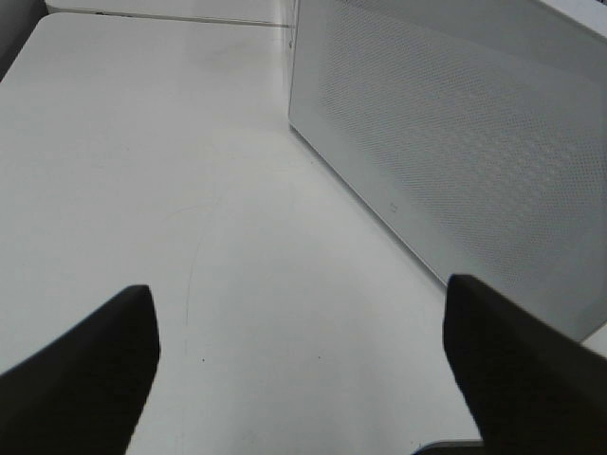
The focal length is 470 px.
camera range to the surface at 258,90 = 59.3 cm
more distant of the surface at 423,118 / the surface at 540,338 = the surface at 423,118
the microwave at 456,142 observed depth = 33.1 cm
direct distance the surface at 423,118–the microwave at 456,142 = 3.4 cm
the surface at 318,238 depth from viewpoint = 44.3 cm
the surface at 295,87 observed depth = 49.2 cm
